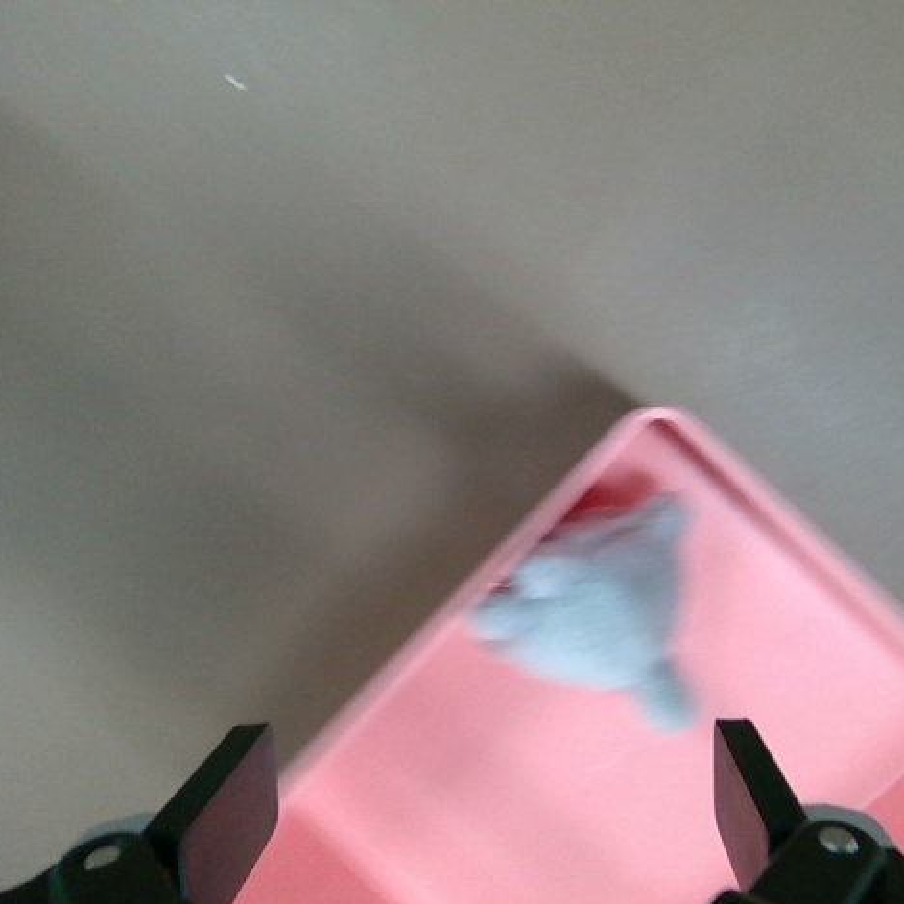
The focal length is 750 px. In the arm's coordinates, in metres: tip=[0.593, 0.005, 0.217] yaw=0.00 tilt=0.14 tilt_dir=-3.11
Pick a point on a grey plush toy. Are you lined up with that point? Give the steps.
Grey plush toy: at (584, 615)
Spot straight below the gripper: (560, 575)
Gap right in the image ≈ 0.008 m
Gap up in the image ≈ -0.019 m
Image right, in the arm's axes = (cos(yaw), sin(yaw)) = (cos(0.00), sin(0.00)) = (1.000, 0.000)
Image up, in the arm's axes = (-sin(yaw), cos(yaw)) = (0.000, 1.000)
Move = gap right × image right + gap up × image up = 0.008 × (1.000, 0.000) + (-0.019) × (0.000, 1.000) = (0.008, -0.019) m
New position = tip + move = (0.593, 0.005) + (0.008, -0.019) = (0.601, -0.014) m
Distance to move = √(0.008² + (-0.019)²) = 0.021 m
Lined up (within 0.02 m)? 0.021 ≥ 0.02, so no
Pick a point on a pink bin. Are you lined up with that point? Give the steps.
Pink bin: at (473, 791)
Spot straight below the gripper: (560, 575)
Gap right in the image ≈ -0.060 m
Gap up in the image ≈ -0.148 m
Image right, in the arm's axes = (cos(yaw), sin(yaw)) = (cos(0.00), sin(0.00)) = (1.000, 0.000)
Image up, in the arm's axes = (-sin(yaw), cos(yaw)) = (0.000, 1.000)
Move = gap right × image right + gap up × image up = -0.060 × (1.000, 0.000) + (-0.148) × (0.000, 1.000) = (-0.060, -0.148) m
New position = tip + move = (0.593, 0.005) + (-0.060, -0.148) = (0.533, -0.143) m
Distance to move = √((-0.060)² + (-0.148)²) = 0.160 m
Lined up (within 0.02 m)? 0.160 ≥ 0.02, so no
